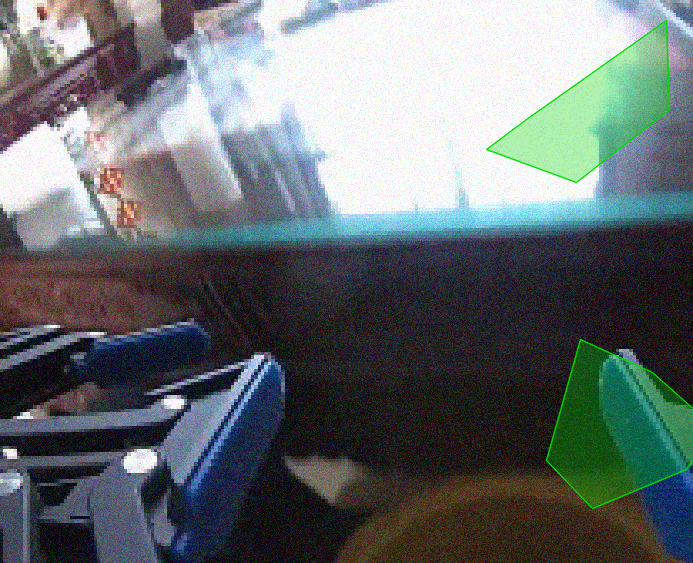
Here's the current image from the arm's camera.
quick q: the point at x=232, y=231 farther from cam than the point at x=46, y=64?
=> No
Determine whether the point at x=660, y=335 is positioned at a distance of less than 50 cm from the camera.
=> Yes
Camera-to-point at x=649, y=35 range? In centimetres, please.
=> About 38.2 cm
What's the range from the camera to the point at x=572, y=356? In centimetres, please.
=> About 30.6 cm
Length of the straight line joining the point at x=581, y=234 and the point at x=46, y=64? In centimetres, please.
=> About 259.8 cm
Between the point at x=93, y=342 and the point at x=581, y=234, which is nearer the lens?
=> The point at x=93, y=342
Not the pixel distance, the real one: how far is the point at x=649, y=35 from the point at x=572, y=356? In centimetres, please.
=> About 33.0 cm
